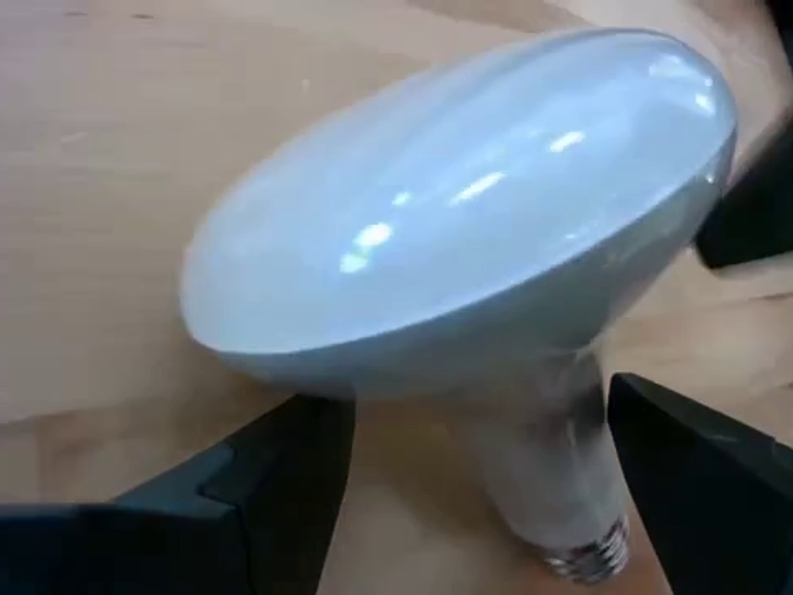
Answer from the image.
1. From the camera's view, which of right or left makes the statement 'the white lightbulb at 465,197 lies to the ___ of the dome at 597,384' true?
Left.
2. Scanning the image right to left, which of the dome at 597,384 or the white lightbulb at 465,197 would the arm reach last?
The white lightbulb.
3. Is the sign of range_to(the white lightbulb at 465,197) minus range_to(the dome at 597,384) negative or positive?
Negative.
